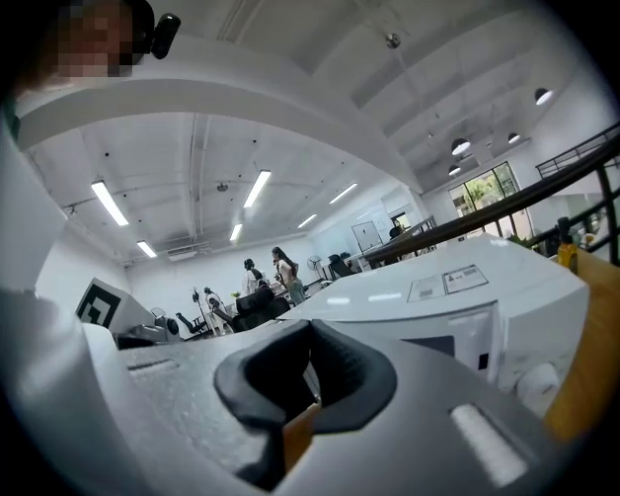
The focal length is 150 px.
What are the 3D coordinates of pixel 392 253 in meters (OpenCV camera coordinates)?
(0.509, 0.034, 0.850)

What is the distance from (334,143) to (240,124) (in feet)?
6.38

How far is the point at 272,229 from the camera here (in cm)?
553.7

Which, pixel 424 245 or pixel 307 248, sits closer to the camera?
pixel 424 245

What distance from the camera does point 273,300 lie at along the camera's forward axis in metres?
1.45

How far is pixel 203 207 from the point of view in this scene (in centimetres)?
357.0

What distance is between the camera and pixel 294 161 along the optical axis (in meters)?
3.37

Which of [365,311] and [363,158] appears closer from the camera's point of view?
[365,311]

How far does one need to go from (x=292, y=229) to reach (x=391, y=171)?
12.808 ft

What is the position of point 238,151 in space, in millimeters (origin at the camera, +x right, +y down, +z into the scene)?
(-1477, -1985, 2575)

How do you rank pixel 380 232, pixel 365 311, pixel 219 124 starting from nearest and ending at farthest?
pixel 365 311
pixel 219 124
pixel 380 232

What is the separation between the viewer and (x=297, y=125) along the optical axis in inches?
41.94

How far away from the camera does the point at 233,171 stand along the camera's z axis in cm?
297.7

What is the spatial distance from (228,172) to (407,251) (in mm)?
3695

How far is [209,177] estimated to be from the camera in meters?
2.83

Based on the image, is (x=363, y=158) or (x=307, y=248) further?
(x=307, y=248)

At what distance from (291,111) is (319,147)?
2.63 m

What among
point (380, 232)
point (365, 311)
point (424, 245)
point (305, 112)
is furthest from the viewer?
point (380, 232)

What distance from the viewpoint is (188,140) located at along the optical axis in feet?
5.78

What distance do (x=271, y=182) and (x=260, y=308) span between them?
135.06 inches

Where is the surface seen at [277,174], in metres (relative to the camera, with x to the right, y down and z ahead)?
(-0.837, -1.919, 3.593)

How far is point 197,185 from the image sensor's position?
9.180ft

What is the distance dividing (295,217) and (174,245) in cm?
462.8
